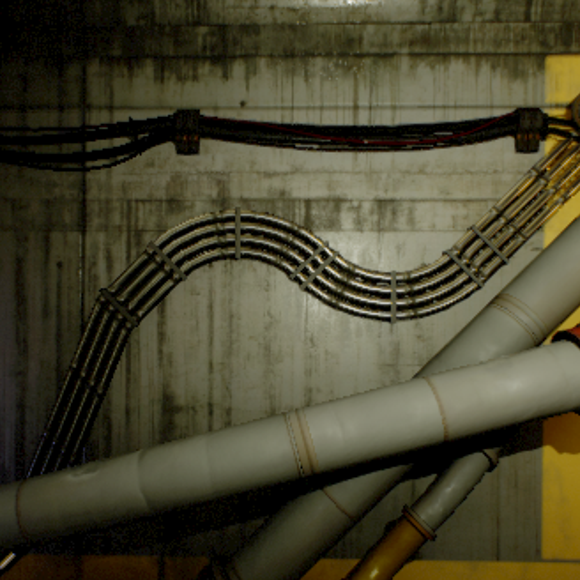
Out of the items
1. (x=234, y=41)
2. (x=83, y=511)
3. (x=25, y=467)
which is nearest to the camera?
(x=83, y=511)

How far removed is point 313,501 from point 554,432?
2.33 metres

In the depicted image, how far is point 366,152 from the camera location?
5.27m

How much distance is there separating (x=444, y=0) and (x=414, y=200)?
177 cm

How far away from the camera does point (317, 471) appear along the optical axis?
3.85 m

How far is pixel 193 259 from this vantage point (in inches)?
199

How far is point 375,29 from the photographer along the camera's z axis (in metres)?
5.38

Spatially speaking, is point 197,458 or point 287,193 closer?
point 197,458

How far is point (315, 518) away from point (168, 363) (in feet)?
6.14

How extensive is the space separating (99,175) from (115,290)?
1.07m

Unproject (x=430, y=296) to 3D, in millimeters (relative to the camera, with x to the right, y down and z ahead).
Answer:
(1219, 79, 5079)

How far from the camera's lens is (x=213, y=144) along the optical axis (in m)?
5.22

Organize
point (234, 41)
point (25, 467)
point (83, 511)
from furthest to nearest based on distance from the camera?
point (234, 41) → point (25, 467) → point (83, 511)

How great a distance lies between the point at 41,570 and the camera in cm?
479

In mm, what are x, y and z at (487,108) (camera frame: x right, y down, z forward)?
(1733, -1580, 5342)

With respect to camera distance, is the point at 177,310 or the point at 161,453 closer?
the point at 161,453

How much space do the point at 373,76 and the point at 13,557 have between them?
212 inches

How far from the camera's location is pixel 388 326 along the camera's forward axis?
16.8ft

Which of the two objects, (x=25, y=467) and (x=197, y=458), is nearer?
(x=197, y=458)

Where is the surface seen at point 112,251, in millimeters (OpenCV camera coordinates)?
(-1624, -327, 5094)

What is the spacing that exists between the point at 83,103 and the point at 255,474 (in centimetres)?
367

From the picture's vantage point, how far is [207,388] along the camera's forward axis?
501 centimetres

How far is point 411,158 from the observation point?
208 inches
